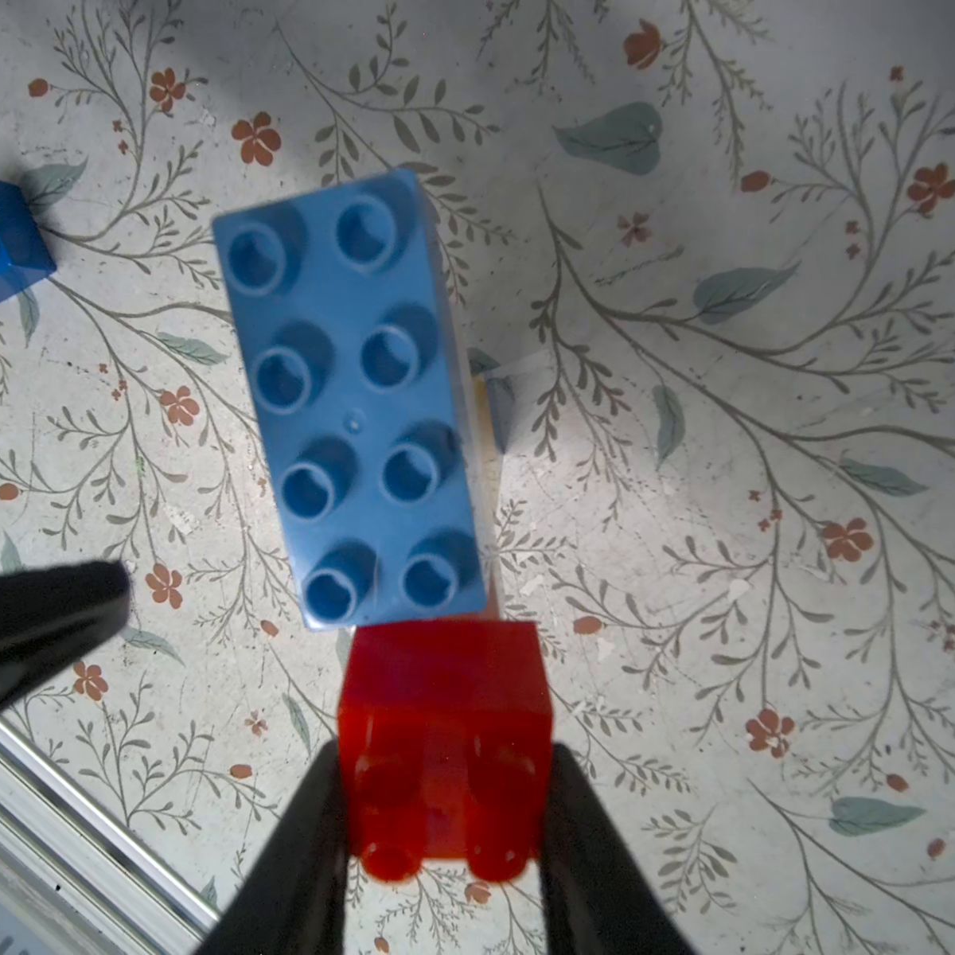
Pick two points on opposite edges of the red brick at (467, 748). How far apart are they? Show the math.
Physical span ~ 3.1 cm
Edge pixels: (339, 748), (551, 748)
Apparent span = 551 - 339 = 212 px
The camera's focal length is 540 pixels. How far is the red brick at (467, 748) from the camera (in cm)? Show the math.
Depth = focal length * physical span / apparent span = 540 * 3.1 / 212 = 7.9 cm
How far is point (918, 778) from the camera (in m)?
0.203
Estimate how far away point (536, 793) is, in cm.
7.7
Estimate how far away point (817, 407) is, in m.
0.181
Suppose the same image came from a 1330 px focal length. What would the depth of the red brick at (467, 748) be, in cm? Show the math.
Depth = focal length * physical span / apparent span = 1330 * 3.1 / 212 = 19.4 cm
